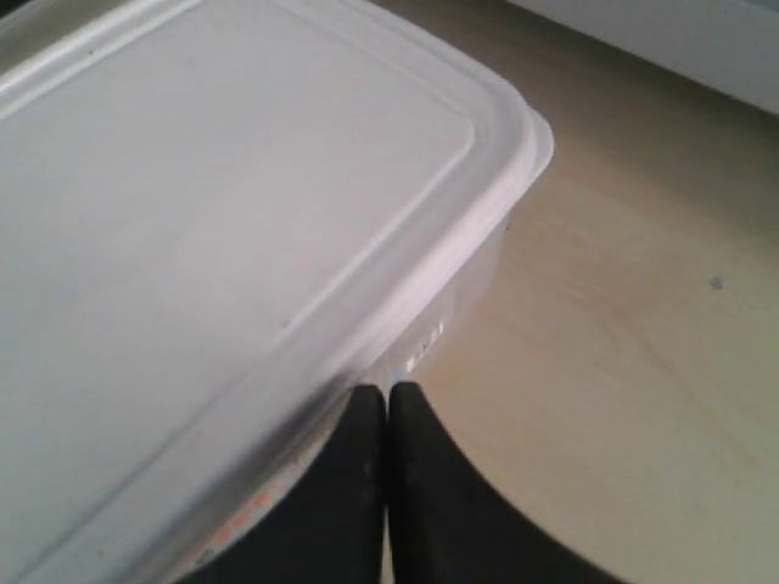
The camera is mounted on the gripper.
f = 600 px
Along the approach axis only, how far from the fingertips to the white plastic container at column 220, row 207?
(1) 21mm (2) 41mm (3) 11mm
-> (2) 41mm
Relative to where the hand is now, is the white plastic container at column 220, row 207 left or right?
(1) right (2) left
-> (2) left
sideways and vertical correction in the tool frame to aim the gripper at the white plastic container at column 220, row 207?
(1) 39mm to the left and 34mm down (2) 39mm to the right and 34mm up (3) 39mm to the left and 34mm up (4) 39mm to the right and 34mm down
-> (3) 39mm to the left and 34mm up
